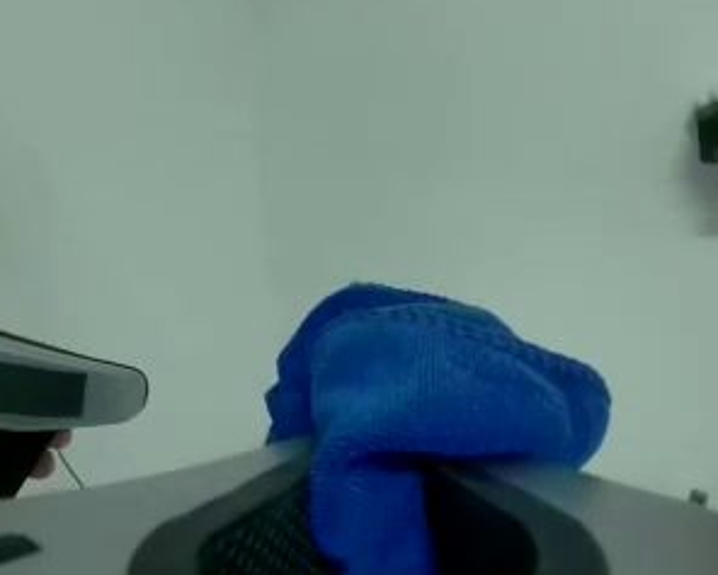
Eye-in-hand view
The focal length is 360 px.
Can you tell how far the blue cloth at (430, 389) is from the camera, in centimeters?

Around 8.7 centimeters

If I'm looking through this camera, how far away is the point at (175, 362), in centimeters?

Around 80.8 centimeters

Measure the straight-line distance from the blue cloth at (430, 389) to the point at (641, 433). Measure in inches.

Around 34.8 inches

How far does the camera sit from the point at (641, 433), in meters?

Around 0.661 meters

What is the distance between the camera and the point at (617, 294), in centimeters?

Around 63.9 centimeters

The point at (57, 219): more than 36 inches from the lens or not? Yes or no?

No

